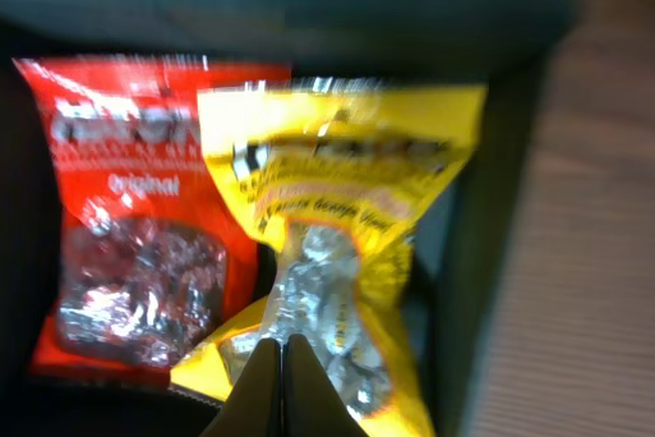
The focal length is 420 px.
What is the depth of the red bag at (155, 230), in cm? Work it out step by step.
True span ≈ 14.8 cm
Endpoints: (152, 59), (158, 384)
Apparent span = √((158 − 152)² + (384 − 59)²) = 325 px
Depth = focal length × true span ÷ apparent span = 420 × 14.8 ÷ 325 = 19.1 cm
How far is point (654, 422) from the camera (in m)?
0.195
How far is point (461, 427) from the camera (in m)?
0.155
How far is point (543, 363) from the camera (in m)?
0.200
